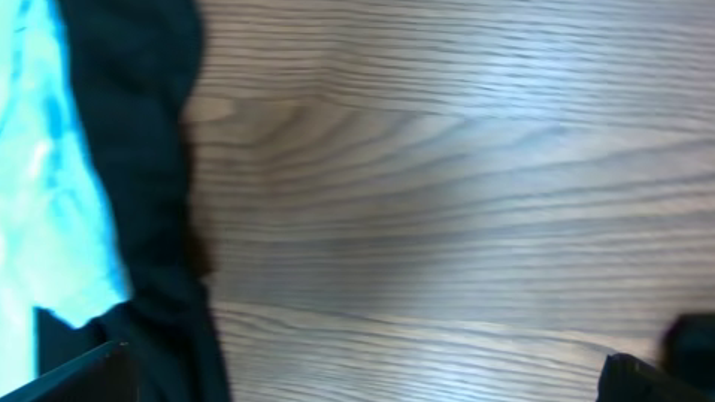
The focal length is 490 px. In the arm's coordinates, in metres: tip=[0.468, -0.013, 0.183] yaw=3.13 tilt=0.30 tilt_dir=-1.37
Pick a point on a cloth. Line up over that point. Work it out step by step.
Cloth: pixel (2, 230)
Going straight down, the gripper lands at: (390, 207)
Error right in the picture: about -0.214 m
Error up in the picture: about -0.013 m
Picture right, in the arm's axes = (cos(yaw), sin(yaw)) = (cos(3.13), sin(3.13)) = (-1.000, 0.012)
Picture up, in the arm's axes = (-sin(yaw), cos(yaw)) = (-0.012, -1.000)
Move = error right * picture right + error up * picture up = -0.214 * (-1.000, 0.012) + (-0.013) * (-0.012, -1.000) = (0.214, 0.010) m
Target = tip + move = (0.468, -0.013) + (0.214, 0.010) = (0.682, -0.003) m
Distance to move = sqrt(0.214^2 + 0.010^2) = 0.214 m
Already lined up (within 0.02 m)? 0.214 >= 0.02, so no
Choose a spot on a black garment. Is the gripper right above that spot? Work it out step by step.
Black garment: pixel (127, 6)
Going straight down, the gripper lands at: (390, 207)
Error right in the picture: about -0.137 m
Error up in the picture: about 0.105 m
Picture right, in the arm's axes = (cos(yaw), sin(yaw)) = (cos(3.13), sin(3.13)) = (-1.000, 0.012)
Picture up, in the arm's axes = (-sin(yaw), cos(yaw)) = (-0.012, -1.000)
Move = error right * picture right + error up * picture up = -0.137 * (-1.000, 0.012) + 0.105 * (-0.012, -1.000) = (0.136, -0.107) m
Target = tip + move = (0.468, -0.013) + (0.136, -0.107) = (0.604, -0.120) m
Distance to move = sqrt(0.136^2 + (-0.107)^2) = 0.173 m
Lined up (within 0.02 m)? 0.173 >= 0.02, so no
